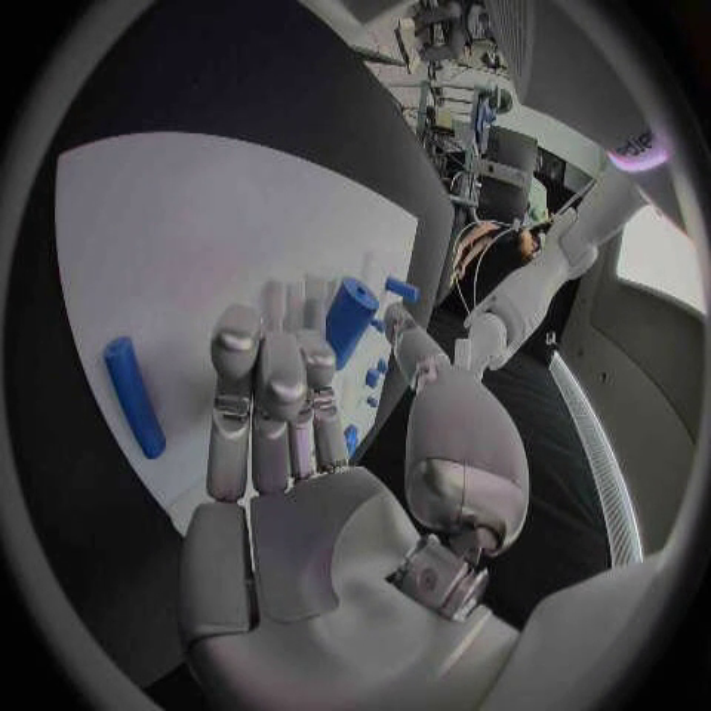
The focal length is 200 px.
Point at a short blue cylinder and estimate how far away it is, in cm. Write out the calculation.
Position in the image: (351, 319)
Endpoints: (327, 314), (363, 332)
Size in the image = √((363 - 327)² + (332 - 314)²) = 40 px
Actual size ≈ 3.1 cm
Depth = focal length · actual size / size in the image = 200 · 3.1 / 40 = 15.5 cm
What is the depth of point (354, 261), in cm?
19.0
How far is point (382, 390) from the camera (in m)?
0.467
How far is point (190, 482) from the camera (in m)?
0.105
